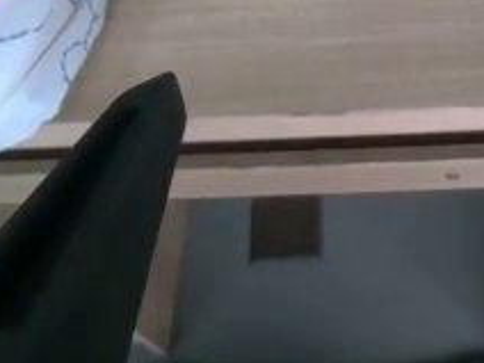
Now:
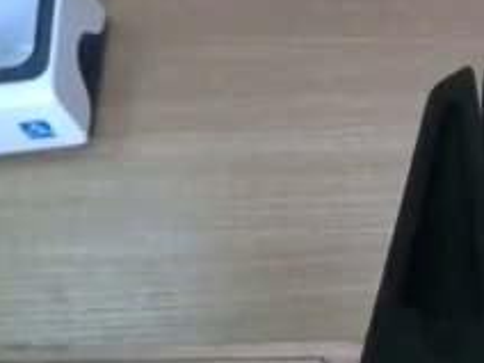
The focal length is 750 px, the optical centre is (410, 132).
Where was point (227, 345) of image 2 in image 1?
out of view
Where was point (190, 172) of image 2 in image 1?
out of view
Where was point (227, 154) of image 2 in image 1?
out of view
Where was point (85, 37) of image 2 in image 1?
out of view
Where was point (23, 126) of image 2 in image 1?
out of view
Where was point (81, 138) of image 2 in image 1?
out of view
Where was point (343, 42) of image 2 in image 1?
out of view
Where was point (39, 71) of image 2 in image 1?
out of view
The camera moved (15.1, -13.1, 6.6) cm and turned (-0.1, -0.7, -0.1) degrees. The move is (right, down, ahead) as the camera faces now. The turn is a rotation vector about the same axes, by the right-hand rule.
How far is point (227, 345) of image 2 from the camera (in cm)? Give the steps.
Same point in image 1: out of view, so can't triangulate
Depth ≈ 39.9 cm
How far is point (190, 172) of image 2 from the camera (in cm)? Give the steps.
Same point in image 1: out of view, so can't triangulate
Depth ≈ 45.3 cm
